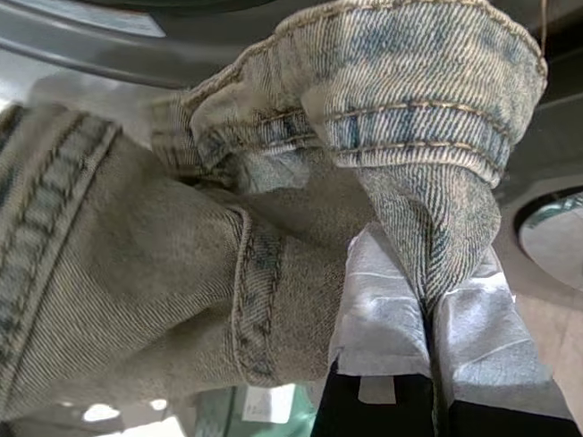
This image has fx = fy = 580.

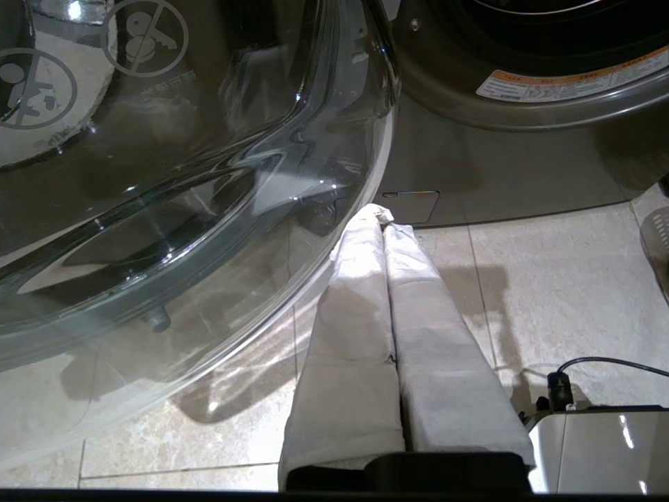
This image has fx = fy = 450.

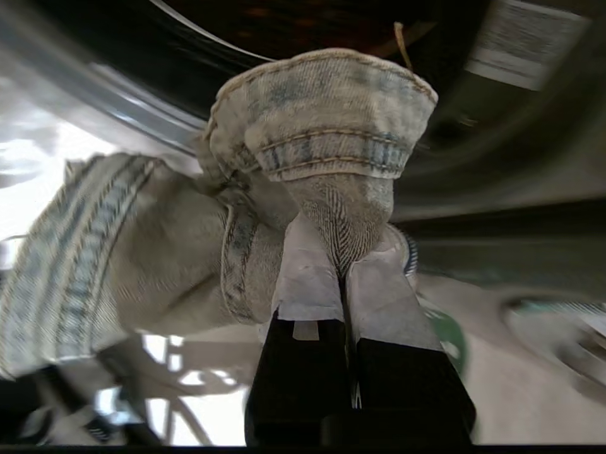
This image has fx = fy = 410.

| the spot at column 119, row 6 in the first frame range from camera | 17.7 in |
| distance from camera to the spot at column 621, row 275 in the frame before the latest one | 30.5 in |
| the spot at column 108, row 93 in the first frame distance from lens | 20.8 in |
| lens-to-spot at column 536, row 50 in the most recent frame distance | 8.4 in |
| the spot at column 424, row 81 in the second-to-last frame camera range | 19.7 in |
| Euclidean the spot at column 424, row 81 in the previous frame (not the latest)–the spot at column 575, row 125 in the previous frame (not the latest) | 8.5 in |
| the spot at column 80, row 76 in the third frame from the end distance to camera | 20.7 in |
